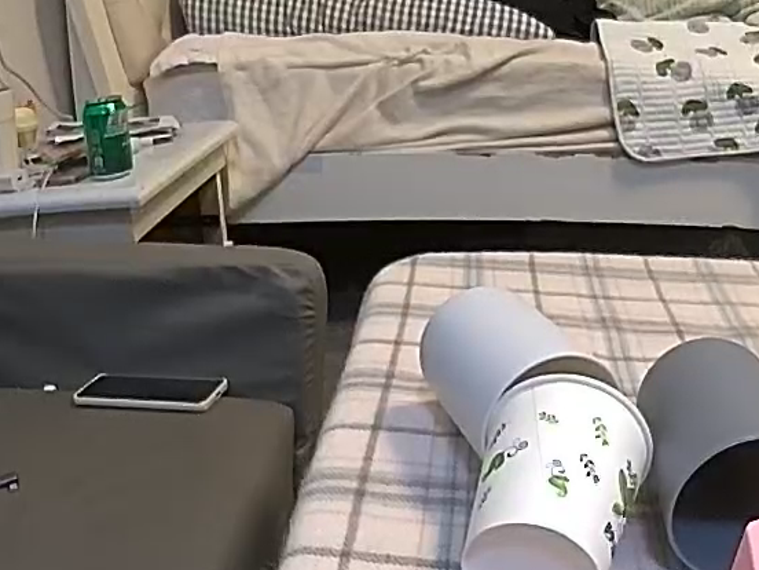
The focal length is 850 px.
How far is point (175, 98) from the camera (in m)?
1.497
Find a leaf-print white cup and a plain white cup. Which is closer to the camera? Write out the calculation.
Leaf-print white cup: at (550, 493), depth ≈ 29.5 cm
Plain white cup: at (481, 349), depth ≈ 38.5 cm
Comparison: 29.5 < 38.5
Closer to the camera: leaf-print white cup
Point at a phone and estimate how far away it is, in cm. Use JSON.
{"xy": [149, 393], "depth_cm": 86.6}
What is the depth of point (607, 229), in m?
1.632
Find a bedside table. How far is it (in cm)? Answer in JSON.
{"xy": [80, 176], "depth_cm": 108.3}
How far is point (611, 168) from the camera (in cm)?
150.3
